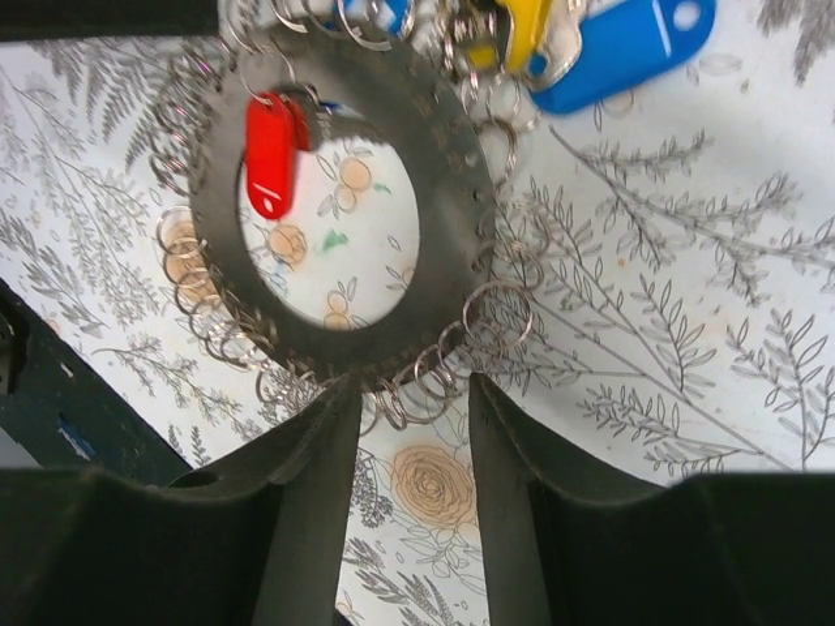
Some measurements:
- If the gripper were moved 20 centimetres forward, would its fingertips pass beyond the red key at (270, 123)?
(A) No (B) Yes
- (B) Yes
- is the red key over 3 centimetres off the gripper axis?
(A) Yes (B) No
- (A) Yes
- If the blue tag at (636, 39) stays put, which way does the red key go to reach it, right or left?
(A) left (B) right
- (B) right
